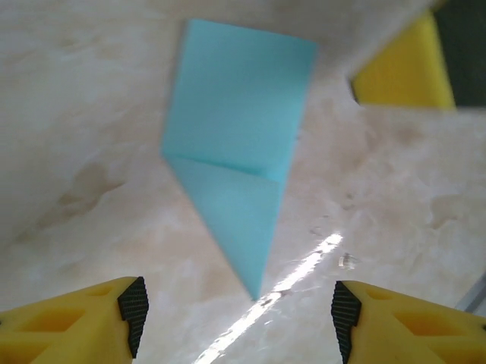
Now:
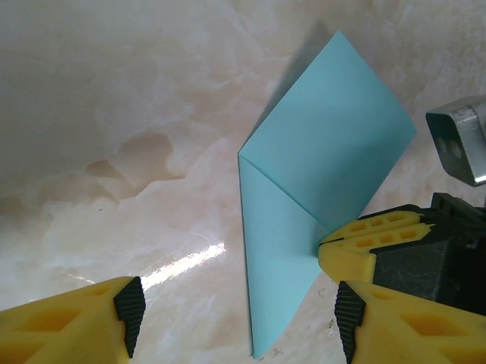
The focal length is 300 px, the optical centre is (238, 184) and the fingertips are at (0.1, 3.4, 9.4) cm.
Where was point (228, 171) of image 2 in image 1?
[158, 166]
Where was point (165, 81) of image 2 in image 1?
[84, 130]
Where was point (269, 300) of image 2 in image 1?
[242, 250]
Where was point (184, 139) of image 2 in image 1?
[112, 159]
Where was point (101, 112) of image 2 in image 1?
[52, 167]
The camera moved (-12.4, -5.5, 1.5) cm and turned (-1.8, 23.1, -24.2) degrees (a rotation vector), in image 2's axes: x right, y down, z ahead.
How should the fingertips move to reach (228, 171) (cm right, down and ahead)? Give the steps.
Match in image 1: (158, 166)
Lens distortion: small
Corrected for the turn = (158, 166) rotated by (1.8, -23.1, 24.2) degrees = (29, 85)
Disparity in x = 29 - 228 = -199 px
Pixels from centre = 29 - 238 = -209 px
Depth = (focal length * move right - pixels from centre * move ahead) / disparity = (300 * (-12.4) - (-209) * 1.5) / (-199) = (-3720 - (-313.5)) / (-199) = -3406.5 / (-199) = 17.1 cm
Right of the camera = (x - centre x) * depth / focal length = (228 - 238) * 17.1 / 300 = -0.6 cm
Down from the camera = (y - centre y) * depth / focal length = (171 - 184) * 17.1 / 300 = -0.7 cm
Offset = (right, down, depth) - fingertips = (-0.6, -0.7, 17.1) - (0.1, 3.4, 9.4) = (-0.7, -4.1, 7.7) cm
Between the fingers? no
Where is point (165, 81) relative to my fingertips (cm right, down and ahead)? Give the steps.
Match in image 1: (84, 130)
Lens distortion: small
Corrected for the turn = (84, 130) rotated by (1.8, -23.1, 24.2) degrees = (-61, -12)
Disparity in x = -61 - 165 = -226 px
Pixels from centre = -61 - 238 = -299 px
Depth = (focal length * move right - pixels from centre * move ahead) / disparity = (300 * (-12.4) - (-299) * 1.5) / (-226) = (-3720 - (-448.5)) / (-226) = -3271.5 / (-226) = 14.5 cm
Right of the camera = (x - centre x) * depth / focal length = (165 - 238) * 14.5 / 300 = -3.5 cm
Down from the camera = (y - centre y) * depth / focal length = (81 - 184) * 14.5 / 300 = -5.0 cm
Offset = (right, down, depth) - fingertips = (-3.5, -5.0, 14.5) - (0.1, 3.4, 9.4) = (-3.6, -8.4, 5.1) cm
Between the fingers? no
